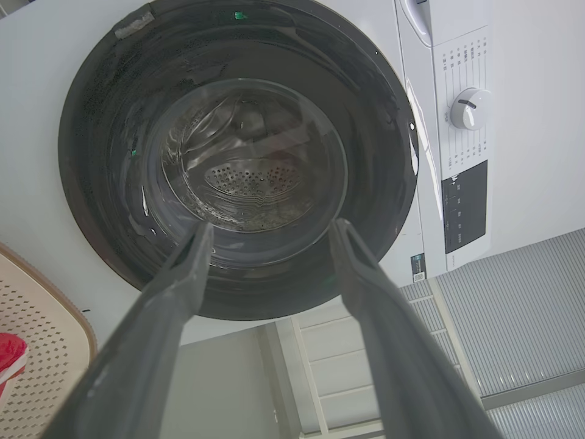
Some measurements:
Please tell me the depth of the surface at column 167, row 232 as seen from the camera. In cm, please. Round it. Return JSON.
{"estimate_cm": 49}
how far is the surface at column 577, row 313 from the surface at column 336, row 21 in real life
In cm, please. Round it. Return JSON.
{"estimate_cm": 177}
How far is the surface at column 167, row 232 away from the surface at column 421, row 242? In cm, please. Round it. Return JSON.
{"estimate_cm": 44}
Which is more close to camera, the surface at column 498, row 133 or the surface at column 577, row 313? Return JSON.
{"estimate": "surface at column 498, row 133"}
depth from camera for the surface at column 445, row 294
In cm, please. Round it. Return JSON.
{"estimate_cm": 156}
